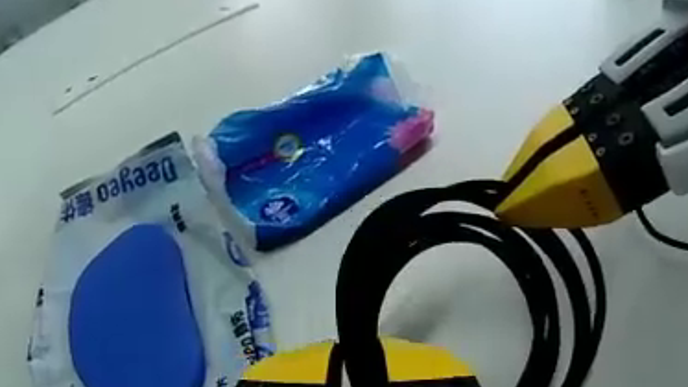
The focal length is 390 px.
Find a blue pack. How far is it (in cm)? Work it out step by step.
Pixel: (292, 161)
Opposite edges: (286, 98), (355, 199)
Span in the image = √((355 - 286)² + (199 - 98)²) = 122 px
Physical span ≈ 7.4 cm
Depth = focal length × physical span / span in the image = 390 × 7.4 / 122 = 23.7 cm
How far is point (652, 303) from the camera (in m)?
0.15
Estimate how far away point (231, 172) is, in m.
0.21
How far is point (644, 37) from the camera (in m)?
0.11
